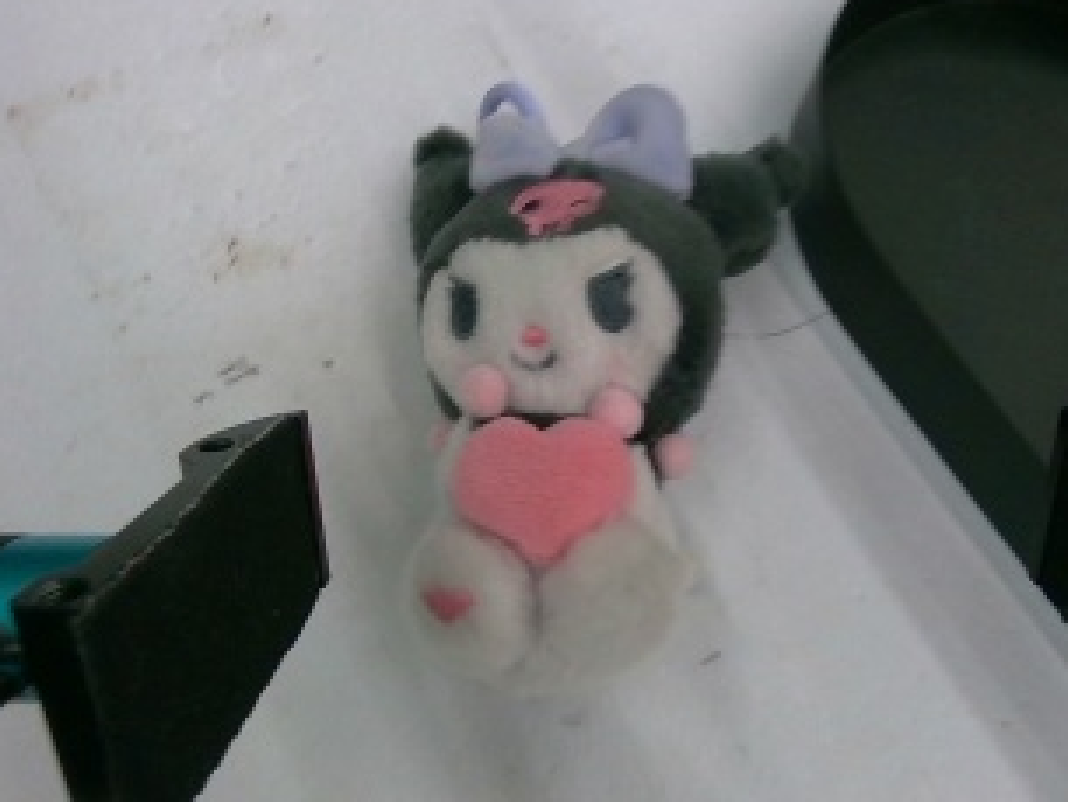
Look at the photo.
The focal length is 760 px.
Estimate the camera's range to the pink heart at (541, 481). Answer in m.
0.123 metres

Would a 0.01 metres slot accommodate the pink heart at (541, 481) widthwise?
no

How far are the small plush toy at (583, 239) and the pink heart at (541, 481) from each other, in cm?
4.5 centimetres

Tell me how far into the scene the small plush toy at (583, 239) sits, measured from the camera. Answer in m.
0.137 metres

